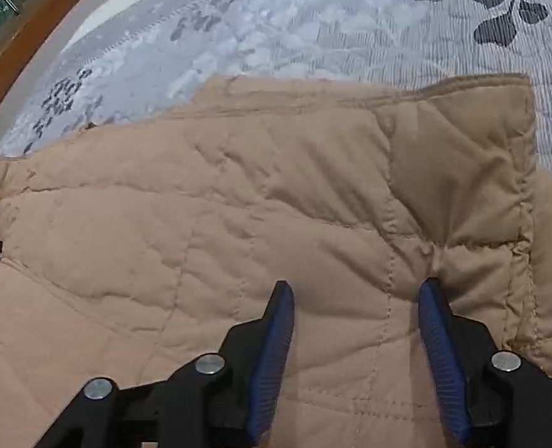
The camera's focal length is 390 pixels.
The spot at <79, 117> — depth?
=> About 40.6 cm from the camera.
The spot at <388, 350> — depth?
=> About 9.8 cm from the camera.
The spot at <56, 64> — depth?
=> About 68.9 cm from the camera.
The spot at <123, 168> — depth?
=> About 19.9 cm from the camera.
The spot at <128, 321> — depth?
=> About 14.2 cm from the camera.
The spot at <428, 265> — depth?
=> About 10.4 cm from the camera.
